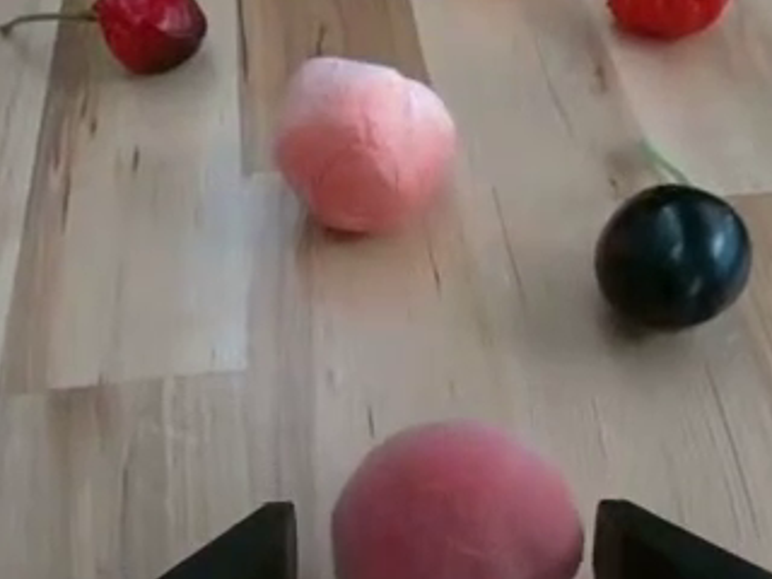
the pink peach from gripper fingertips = 12 mm
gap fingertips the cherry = 134 mm
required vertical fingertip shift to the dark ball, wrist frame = 33 mm up
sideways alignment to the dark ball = 37 mm to the right
